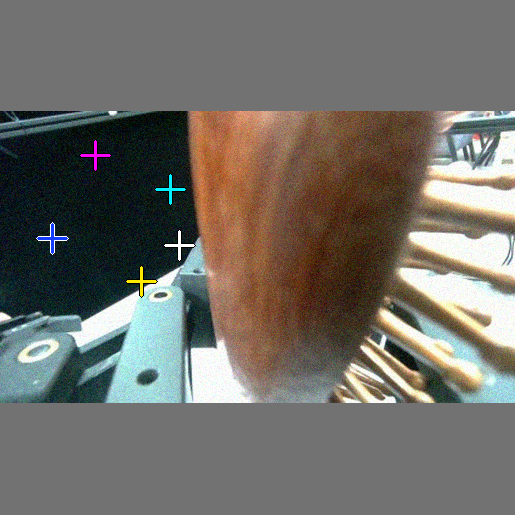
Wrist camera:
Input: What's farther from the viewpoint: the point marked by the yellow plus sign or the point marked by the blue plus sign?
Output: The point marked by the yellow plus sign.
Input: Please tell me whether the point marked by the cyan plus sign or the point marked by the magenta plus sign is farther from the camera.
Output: The point marked by the cyan plus sign.
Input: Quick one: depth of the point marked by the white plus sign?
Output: About 4.4 ft.
